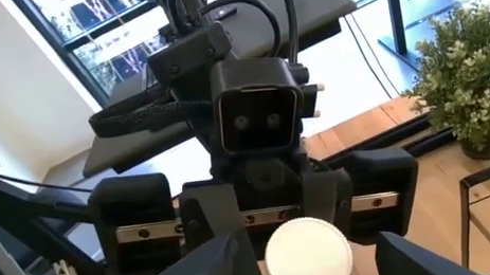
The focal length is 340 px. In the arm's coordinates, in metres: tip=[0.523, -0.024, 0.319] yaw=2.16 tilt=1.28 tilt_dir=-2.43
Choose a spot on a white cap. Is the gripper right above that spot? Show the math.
White cap: pixel (309, 257)
Spot straight below the gripper: (311, 244)
Gap right in the picture ~ -0.001 m
Gap up in the picture ~ -0.003 m
Picture right, in the arm's axes = (cos(yaw), sin(yaw)) = (cos(2.16), sin(2.16)) = (-0.556, 0.831)
Picture up, in the arm's axes = (-sin(yaw), cos(yaw)) = (-0.831, -0.556)
Move = gap right * picture right + gap up * picture up = -0.001 * (-0.556, 0.831) + (-0.003) * (-0.831, -0.556) = (0.003, 0.001) m
Target = tip + move = (0.523, -0.024) + (0.003, 0.001) = (0.526, -0.023) m
Length of the move = sqrt(0.003**2 + 0.001**2) = 0.003 m
Lined up (within 0.02 m)? 0.003 < 0.02, so yes
